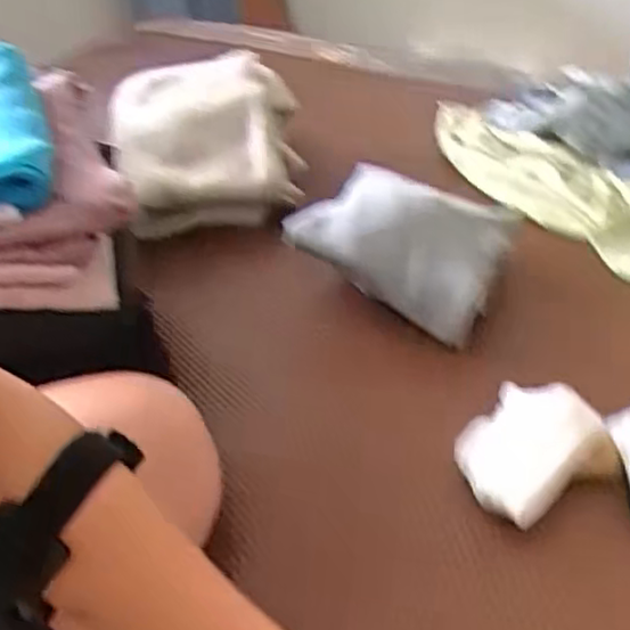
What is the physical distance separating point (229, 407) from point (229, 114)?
326mm

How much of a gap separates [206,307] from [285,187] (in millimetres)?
176

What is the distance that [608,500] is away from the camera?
60.9cm

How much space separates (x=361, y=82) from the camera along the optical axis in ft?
3.69

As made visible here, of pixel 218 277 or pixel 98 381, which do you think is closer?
pixel 98 381

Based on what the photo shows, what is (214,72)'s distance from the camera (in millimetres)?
867

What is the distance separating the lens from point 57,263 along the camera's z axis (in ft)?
1.69

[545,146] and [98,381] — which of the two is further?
[545,146]

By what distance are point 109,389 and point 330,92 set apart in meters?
0.78

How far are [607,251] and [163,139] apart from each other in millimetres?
449

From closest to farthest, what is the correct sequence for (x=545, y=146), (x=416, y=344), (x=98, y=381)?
(x=98, y=381), (x=416, y=344), (x=545, y=146)

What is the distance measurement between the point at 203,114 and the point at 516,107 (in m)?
0.36

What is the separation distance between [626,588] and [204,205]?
0.52 meters

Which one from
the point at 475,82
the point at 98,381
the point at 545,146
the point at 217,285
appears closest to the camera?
the point at 98,381

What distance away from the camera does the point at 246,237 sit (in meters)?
0.79

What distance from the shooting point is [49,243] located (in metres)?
0.51

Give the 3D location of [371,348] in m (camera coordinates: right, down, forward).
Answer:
(0.048, 0.028, 0.646)

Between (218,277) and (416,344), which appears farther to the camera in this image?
(218,277)

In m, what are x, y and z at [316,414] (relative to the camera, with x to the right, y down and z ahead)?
(0.001, 0.084, 0.653)

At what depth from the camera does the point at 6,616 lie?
34.4 cm

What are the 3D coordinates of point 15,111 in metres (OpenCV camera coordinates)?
(-0.214, -0.145, 0.563)

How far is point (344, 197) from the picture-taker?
0.71 metres

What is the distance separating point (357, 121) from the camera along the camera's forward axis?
3.771 ft
